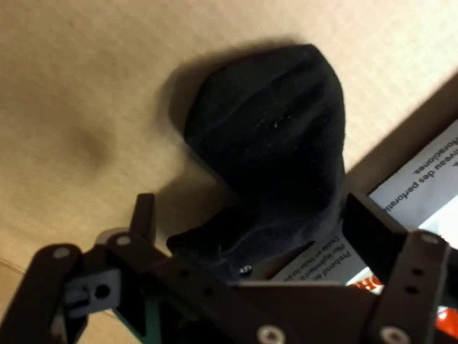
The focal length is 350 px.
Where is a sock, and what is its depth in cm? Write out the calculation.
Location: (266, 118)
Opposite edges: (248, 265), (282, 48)
Size in pixels = √((282 - 248)² + (265 - 48)²) = 220 px
Actual size ≈ 10.6 cm
Distance from the camera = focal length × actual size / size in pixels = 350 × 10.6 / 220 = 16.9 cm
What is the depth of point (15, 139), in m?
0.177
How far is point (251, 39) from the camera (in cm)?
16.4
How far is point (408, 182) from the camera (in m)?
0.182
